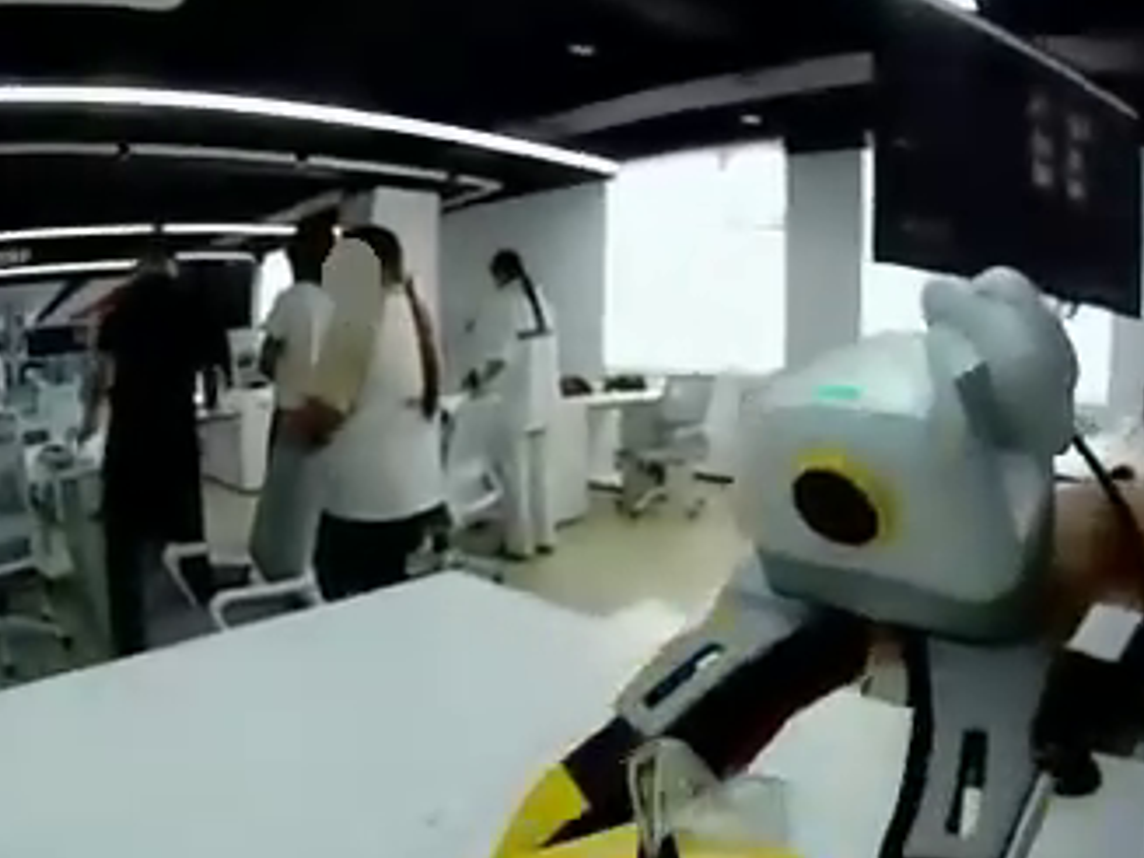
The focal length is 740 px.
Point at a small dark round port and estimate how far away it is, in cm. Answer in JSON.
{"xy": [834, 502], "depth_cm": 16.5}
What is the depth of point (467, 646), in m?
1.018
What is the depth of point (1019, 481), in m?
0.155
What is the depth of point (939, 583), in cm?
16.0
